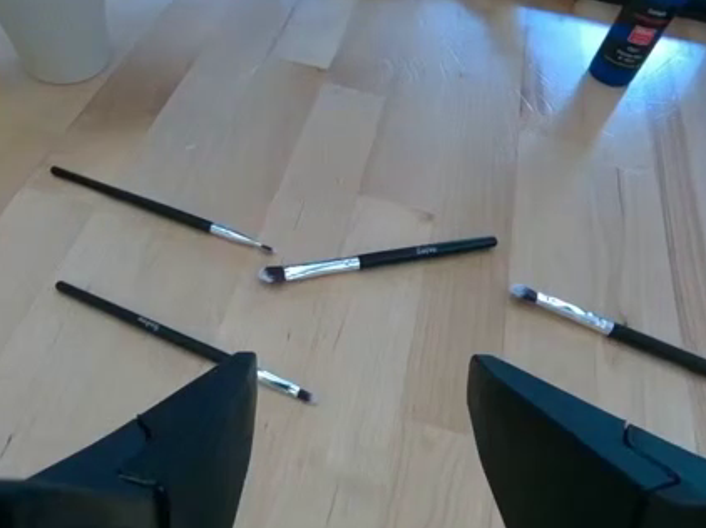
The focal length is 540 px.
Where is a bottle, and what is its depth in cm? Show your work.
Location: (646, 15)
Opposite edges: (621, 12), (659, 37)
Size in pixels = √((659 - 621)² + (37 - 12)²) = 45 px
True size ≈ 3.1 cm
Distance = focal length · true size / size in pixels = 540 · 3.1 / 45 = 37.2 cm
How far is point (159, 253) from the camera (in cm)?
29.2
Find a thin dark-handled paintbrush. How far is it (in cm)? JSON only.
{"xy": [92, 184], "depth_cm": 31.3}
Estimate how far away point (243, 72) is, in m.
0.39
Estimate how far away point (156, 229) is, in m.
0.30
